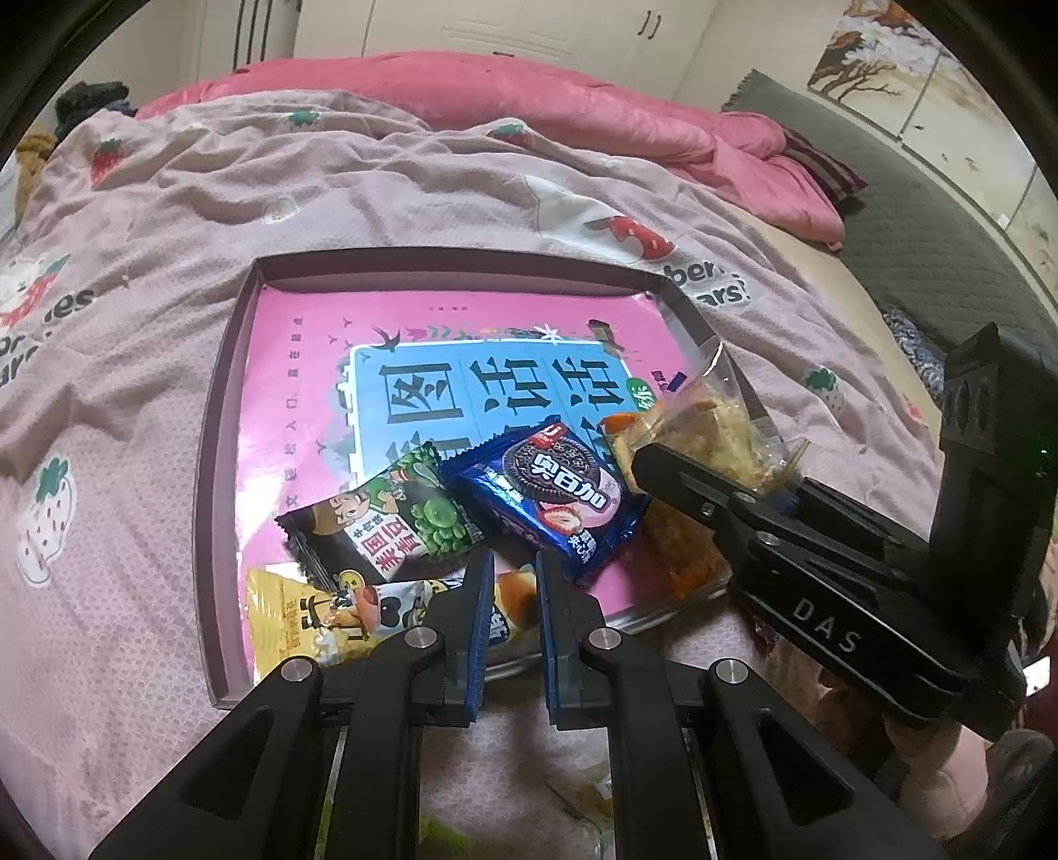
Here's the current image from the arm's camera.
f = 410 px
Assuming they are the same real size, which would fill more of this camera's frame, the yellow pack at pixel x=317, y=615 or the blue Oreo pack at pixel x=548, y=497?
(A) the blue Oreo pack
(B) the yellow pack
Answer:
(B) the yellow pack
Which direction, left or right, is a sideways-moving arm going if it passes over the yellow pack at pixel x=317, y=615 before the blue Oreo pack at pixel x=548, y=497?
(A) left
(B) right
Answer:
(B) right
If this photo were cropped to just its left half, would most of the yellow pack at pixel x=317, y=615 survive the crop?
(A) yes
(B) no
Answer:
(A) yes
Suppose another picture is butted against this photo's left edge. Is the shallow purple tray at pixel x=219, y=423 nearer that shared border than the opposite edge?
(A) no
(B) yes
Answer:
(B) yes
